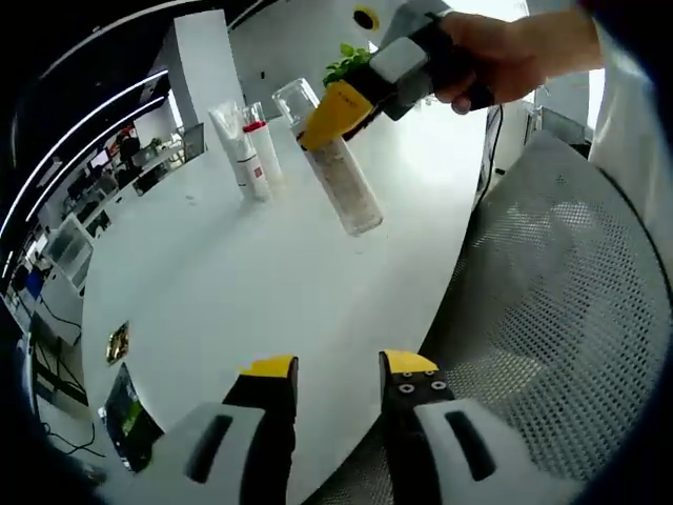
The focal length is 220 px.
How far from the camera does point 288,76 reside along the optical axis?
2211mm

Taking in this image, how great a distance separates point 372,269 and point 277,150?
0.50 metres

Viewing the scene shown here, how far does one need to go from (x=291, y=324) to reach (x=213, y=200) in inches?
14.18

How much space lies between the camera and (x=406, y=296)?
0.20 m

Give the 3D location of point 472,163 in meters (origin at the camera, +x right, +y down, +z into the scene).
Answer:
(0.269, -0.181, 0.367)

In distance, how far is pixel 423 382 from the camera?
0.239 feet

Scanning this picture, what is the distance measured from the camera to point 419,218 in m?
0.27

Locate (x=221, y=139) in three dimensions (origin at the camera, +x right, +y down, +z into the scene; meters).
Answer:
(-0.190, -0.181, 0.285)

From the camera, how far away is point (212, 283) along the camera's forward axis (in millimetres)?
242

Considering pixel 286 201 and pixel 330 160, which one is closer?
pixel 330 160

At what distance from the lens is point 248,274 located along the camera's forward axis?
9.63 inches

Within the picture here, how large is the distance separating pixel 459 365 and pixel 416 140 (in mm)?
514

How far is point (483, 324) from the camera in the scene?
0.15 m

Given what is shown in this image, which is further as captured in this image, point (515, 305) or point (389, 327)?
point (389, 327)

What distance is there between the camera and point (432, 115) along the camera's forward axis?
725 mm

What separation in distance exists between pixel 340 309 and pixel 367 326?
30 mm

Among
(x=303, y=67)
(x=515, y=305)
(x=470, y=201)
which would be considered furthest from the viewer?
(x=303, y=67)

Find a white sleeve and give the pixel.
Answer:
(629, 116)
